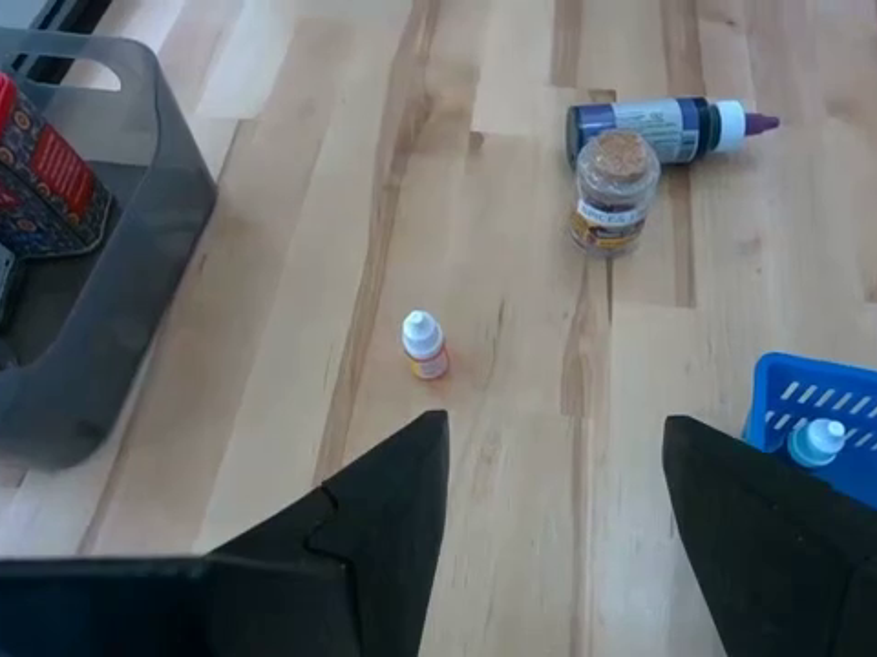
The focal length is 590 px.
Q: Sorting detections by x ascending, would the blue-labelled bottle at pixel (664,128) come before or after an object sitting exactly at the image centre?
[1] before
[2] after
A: [2] after
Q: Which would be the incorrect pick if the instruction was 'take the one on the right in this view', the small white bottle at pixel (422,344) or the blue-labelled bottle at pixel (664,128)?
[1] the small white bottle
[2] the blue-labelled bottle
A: [1] the small white bottle
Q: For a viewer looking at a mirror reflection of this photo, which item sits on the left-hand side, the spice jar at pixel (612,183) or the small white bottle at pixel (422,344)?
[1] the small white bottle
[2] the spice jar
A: [2] the spice jar
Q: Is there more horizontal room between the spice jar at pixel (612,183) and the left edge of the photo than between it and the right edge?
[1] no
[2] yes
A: [2] yes
